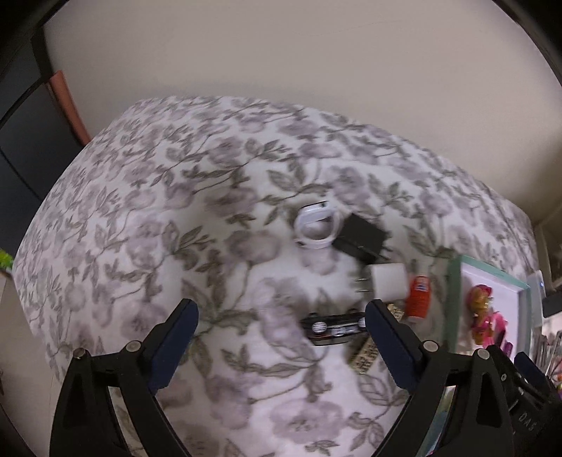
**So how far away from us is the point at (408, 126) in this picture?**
Somewhere near 343 mm.

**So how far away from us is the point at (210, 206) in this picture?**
Somewhere near 278 mm.

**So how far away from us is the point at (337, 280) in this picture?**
Somewhere near 231 mm.

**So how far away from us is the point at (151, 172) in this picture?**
Somewhere near 317 mm.

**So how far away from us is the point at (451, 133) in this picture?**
Somewhere near 301 mm.

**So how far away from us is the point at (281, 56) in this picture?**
Somewhere near 326 mm.

